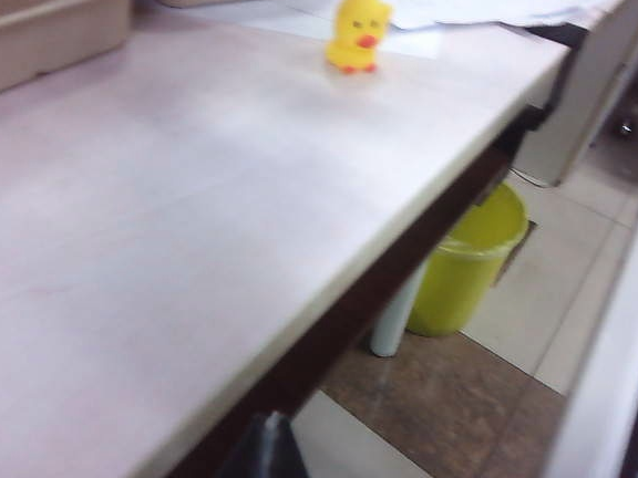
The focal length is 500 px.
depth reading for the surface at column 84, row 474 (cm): 16.7
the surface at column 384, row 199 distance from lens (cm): 26.5
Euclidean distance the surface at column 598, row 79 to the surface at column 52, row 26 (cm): 131.3
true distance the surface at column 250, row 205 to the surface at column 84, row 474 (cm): 13.7
